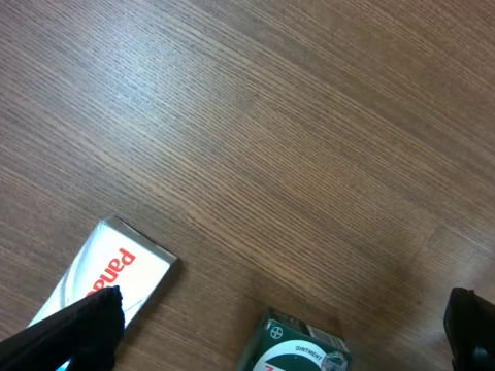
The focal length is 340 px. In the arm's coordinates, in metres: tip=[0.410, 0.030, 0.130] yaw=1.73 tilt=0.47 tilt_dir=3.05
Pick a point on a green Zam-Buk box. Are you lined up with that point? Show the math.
Green Zam-Buk box: pixel (289, 346)
Spot straight below the gripper: (260, 233)
Gap right in the picture ~ 0.016 m
Gap up in the picture ~ -0.068 m
Picture right, in the arm's axes = (cos(yaw), sin(yaw)) = (cos(1.73), sin(1.73)) = (-0.159, 0.987)
Picture up, in the arm's axes = (-sin(yaw), cos(yaw)) = (-0.987, -0.159)
Move = gap right * picture right + gap up * picture up = 0.016 * (-0.159, 0.987) + (-0.068) * (-0.987, -0.159) = (0.065, 0.027) m
New position = tip + move = (0.410, 0.030) + (0.065, 0.027) = (0.475, 0.057) m
Distance to move = sqrt(0.065**2 + 0.027**2) = 0.070 m
Lined up (within 0.02 m)? 0.070 >= 0.02, so no
